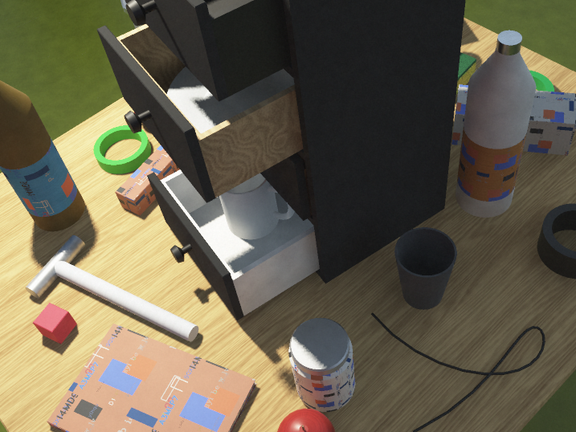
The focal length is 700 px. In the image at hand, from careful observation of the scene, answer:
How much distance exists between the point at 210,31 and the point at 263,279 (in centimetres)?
42.0

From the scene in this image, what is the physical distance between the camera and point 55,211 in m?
1.13

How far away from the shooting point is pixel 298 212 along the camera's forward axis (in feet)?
3.08

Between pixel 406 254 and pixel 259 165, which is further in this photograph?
pixel 406 254

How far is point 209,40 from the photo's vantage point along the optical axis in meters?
0.66

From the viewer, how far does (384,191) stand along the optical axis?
97.1 cm

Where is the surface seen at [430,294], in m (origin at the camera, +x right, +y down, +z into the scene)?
(0.196, 0.108, 0.954)

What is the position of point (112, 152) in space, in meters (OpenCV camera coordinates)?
(-0.319, -0.116, 1.270)

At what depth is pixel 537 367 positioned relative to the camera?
0.93 meters

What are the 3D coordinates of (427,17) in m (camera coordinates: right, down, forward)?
(0.158, -0.225, 0.786)

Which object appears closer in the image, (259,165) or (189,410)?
(259,165)

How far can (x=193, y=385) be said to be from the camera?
951 mm

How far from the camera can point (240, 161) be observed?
795 mm

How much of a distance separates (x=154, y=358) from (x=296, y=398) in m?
0.21

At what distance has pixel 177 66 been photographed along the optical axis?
938 mm

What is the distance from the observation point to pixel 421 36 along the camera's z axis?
802 millimetres

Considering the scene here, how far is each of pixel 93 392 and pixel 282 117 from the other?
47.3 cm

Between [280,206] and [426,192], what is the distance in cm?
23.7

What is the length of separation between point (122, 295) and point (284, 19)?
526mm

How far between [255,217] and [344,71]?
0.35m
